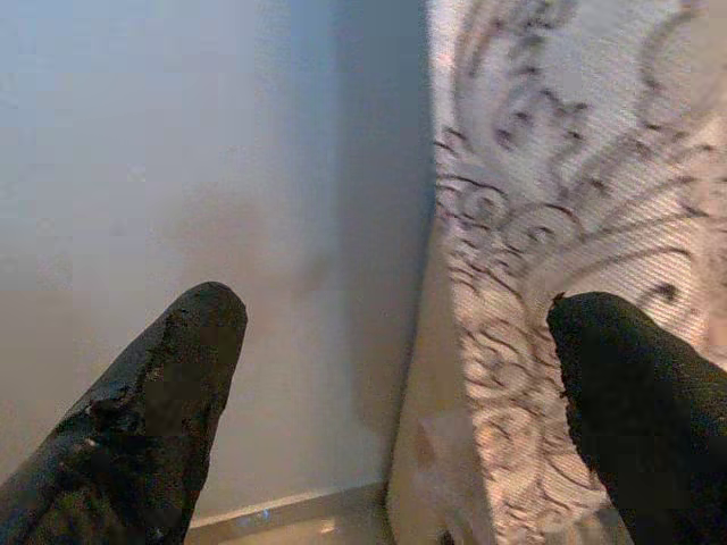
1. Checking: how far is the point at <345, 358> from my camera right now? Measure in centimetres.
~49.5 cm
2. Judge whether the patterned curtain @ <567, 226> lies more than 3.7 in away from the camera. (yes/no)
Yes
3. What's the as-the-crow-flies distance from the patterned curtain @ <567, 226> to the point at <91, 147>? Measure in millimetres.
~271 mm
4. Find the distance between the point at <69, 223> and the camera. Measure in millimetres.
~308 mm
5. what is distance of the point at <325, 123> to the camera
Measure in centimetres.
~30.4 cm
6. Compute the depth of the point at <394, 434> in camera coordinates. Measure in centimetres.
~66.9 cm
